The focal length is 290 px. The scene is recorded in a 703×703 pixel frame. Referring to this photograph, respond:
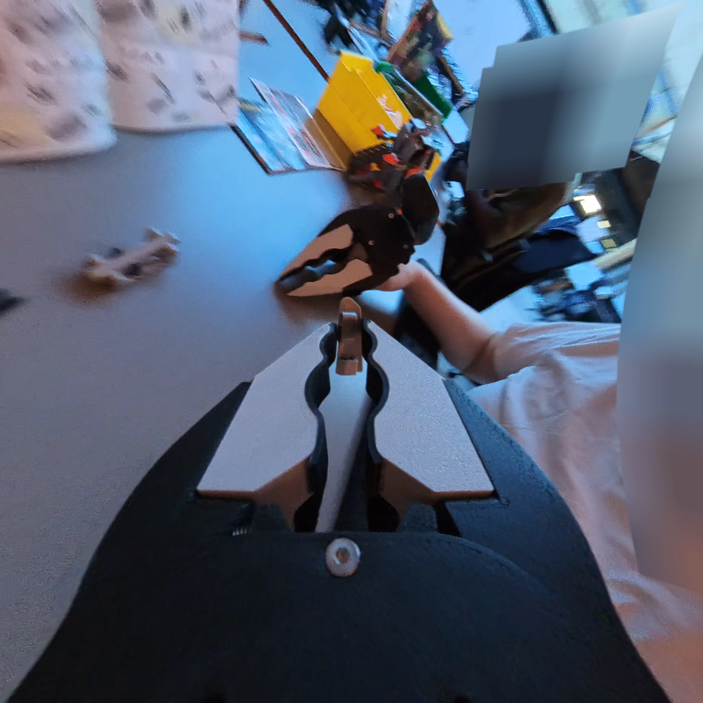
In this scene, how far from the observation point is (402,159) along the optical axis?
0.508 metres

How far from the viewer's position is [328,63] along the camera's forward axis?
818 millimetres

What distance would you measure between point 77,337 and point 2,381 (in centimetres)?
4.3

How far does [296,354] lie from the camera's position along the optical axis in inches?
4.27

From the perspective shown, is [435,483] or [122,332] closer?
[435,483]

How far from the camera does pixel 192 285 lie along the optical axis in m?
0.267

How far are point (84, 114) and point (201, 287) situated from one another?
5.91 inches

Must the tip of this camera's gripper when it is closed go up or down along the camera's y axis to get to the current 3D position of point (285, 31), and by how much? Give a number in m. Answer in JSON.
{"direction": "up", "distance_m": 0.722}

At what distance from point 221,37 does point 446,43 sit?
1424 mm

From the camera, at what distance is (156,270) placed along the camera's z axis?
0.250 metres

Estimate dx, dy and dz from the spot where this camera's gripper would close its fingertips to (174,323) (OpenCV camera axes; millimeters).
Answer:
(-145, -9, 90)

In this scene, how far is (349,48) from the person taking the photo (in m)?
1.053

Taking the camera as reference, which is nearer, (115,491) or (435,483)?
(435,483)

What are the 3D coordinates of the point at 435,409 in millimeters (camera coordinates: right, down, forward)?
(24, 17, 84)

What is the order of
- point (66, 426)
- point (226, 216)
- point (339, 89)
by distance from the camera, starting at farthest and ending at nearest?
point (339, 89)
point (226, 216)
point (66, 426)

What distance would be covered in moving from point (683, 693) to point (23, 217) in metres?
0.526

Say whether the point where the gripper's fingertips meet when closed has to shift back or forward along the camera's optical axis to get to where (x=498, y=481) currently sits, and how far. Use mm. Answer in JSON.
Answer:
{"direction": "back", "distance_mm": 87}

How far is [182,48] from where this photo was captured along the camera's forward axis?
29.0 centimetres

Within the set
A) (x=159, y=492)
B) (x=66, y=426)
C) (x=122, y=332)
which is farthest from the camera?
(x=122, y=332)

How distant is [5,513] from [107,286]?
0.148 meters

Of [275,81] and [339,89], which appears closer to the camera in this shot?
[275,81]

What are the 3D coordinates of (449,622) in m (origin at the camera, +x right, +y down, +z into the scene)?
(0.014, 0.039, 0.043)

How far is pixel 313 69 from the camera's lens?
2.306 feet

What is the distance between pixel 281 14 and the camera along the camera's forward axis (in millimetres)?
727

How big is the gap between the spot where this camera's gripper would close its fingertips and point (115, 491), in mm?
174

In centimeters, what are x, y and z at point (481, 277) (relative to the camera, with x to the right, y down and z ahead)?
(61.9, -35.2, 140.7)

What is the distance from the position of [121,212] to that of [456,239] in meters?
1.198
